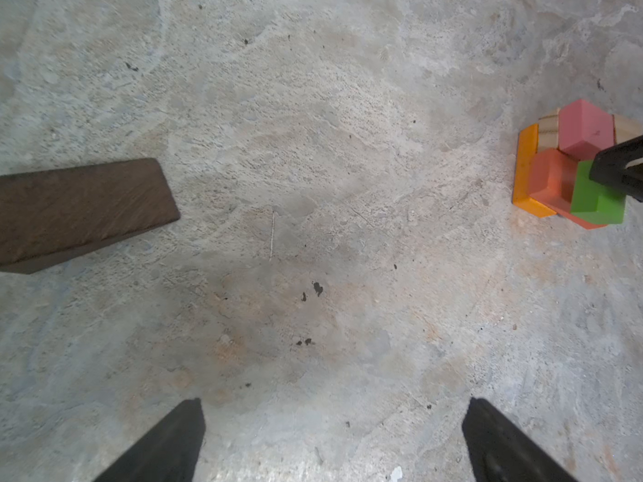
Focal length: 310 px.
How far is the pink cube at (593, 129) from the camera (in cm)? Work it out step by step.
Physical size: about 3.6 cm
Edges: (558, 129), (613, 129)
Size in the image = 613 - 558 = 55 px
Distance from the camera = focal length * physical size / size in the image = 310 * 3.6 / 55 = 20.3 cm
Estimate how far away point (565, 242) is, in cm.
23.9
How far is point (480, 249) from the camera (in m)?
0.208
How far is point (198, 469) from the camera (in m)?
0.135
